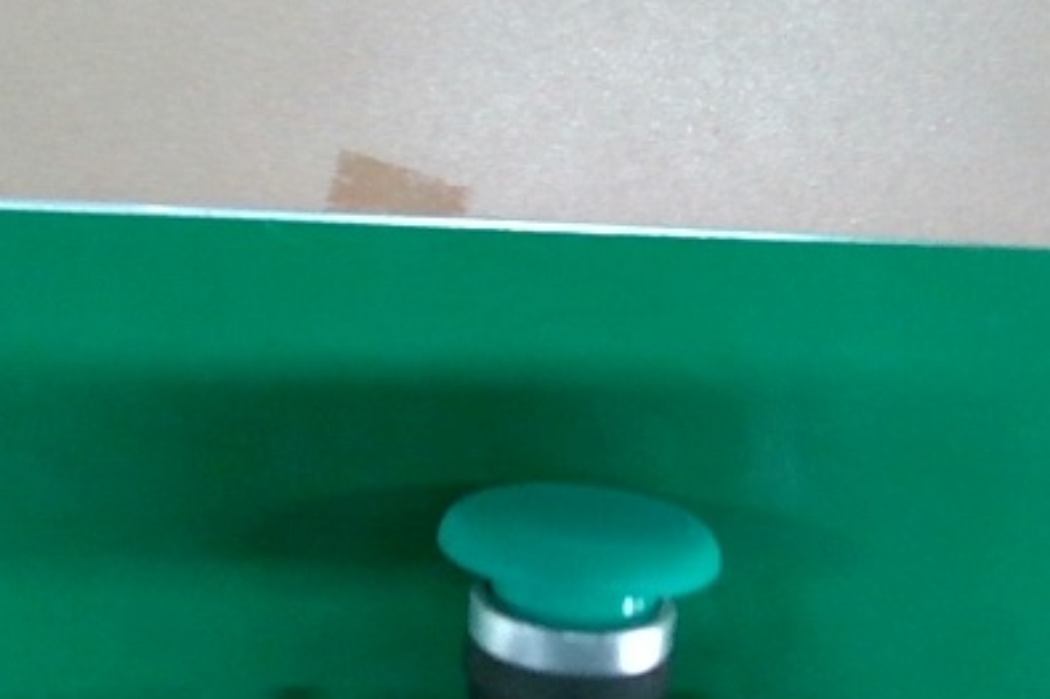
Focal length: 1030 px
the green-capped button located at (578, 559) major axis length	3.7 cm
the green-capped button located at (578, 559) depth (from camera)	13.4 cm
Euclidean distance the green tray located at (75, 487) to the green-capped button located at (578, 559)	7.9 cm
